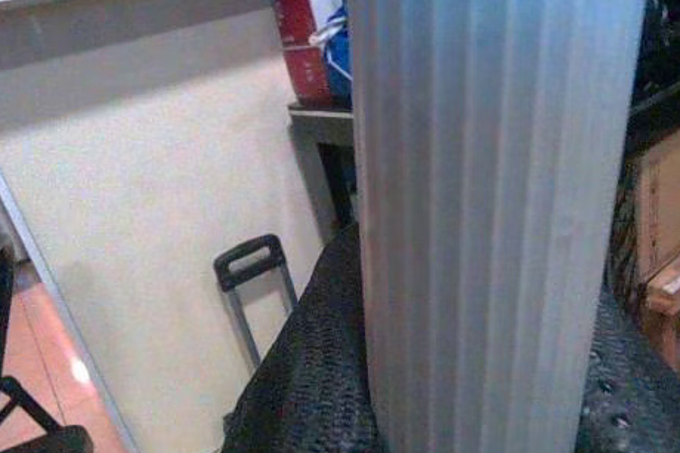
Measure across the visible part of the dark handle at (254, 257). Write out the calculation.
Real size ≈ 14.2 cm
Endpoints: (216, 275), (281, 246)
Apparent size = √((281 - 216)² + (275 - 246)²) = 71 px
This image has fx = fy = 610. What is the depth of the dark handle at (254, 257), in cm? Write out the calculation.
Depth = focal length × real size / apparent size = 610 × 14.2 / 71 = 122.0 cm
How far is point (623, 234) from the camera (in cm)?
80.5
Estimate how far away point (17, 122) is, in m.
0.982
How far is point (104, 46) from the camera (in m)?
1.037
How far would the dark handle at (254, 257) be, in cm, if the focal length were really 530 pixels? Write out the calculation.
Depth = focal length × real size / apparent size = 530 × 14.2 / 71 = 106.0 cm
